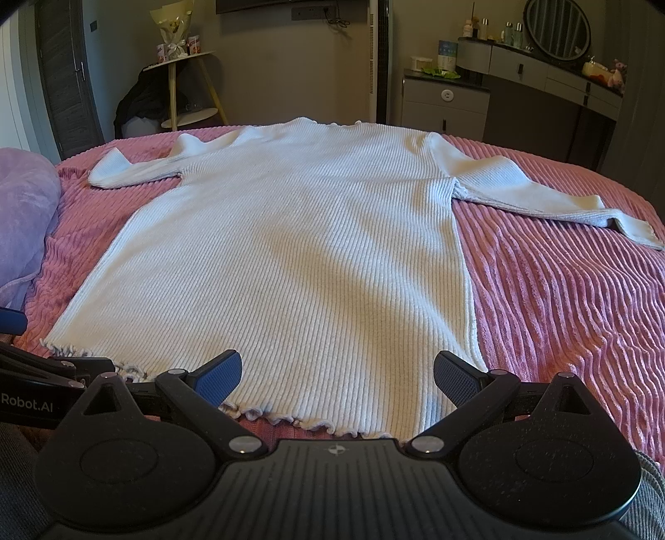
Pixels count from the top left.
Q1. what is distance between the spot at (369, 495) and the pink corduroy bedspread seen at (560, 299)
A1. roughly 30.2 centimeters

Q2. What's the distance from my viewpoint to the pink corduroy bedspread seen at (560, 299)?
A2. roughly 25.3 centimeters

Q3. Length of the straight line joining the spot at (346, 164) and the spot at (540, 237)?
A3. roughly 28.3 centimeters

Q4. How much distance separates the camera from the spot at (123, 175)?
A4. roughly 47.4 centimeters

Q5. Tell me how far into the scene the spot at (540, 237) sits, measured from the camera.
A5. roughly 31.9 centimeters

